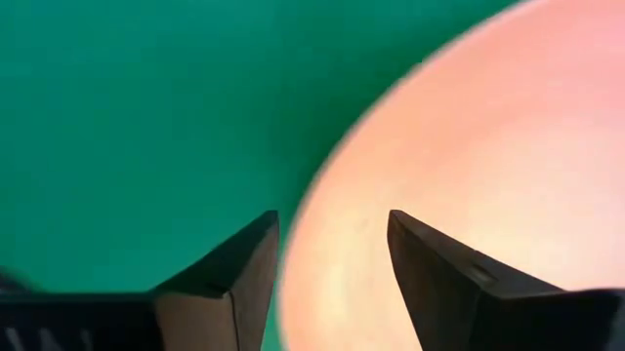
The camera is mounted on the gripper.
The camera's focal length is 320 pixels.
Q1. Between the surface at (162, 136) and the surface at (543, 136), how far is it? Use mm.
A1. 160

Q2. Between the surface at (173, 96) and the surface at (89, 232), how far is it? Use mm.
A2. 88

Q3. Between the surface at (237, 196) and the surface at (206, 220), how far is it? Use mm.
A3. 21

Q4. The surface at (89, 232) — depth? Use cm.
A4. 16.0

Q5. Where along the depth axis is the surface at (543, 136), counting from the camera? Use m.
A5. 0.127

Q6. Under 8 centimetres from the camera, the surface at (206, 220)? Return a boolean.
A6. false

